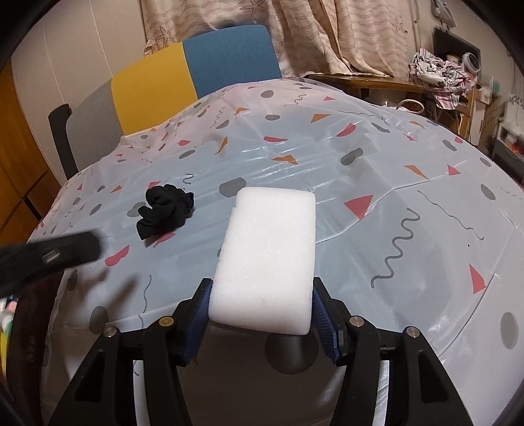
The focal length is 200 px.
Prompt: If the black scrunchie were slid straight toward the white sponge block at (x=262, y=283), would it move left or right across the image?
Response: right

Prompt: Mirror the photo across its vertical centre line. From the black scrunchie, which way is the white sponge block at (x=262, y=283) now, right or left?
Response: left

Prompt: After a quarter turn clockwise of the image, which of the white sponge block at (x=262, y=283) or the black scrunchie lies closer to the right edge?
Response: the black scrunchie

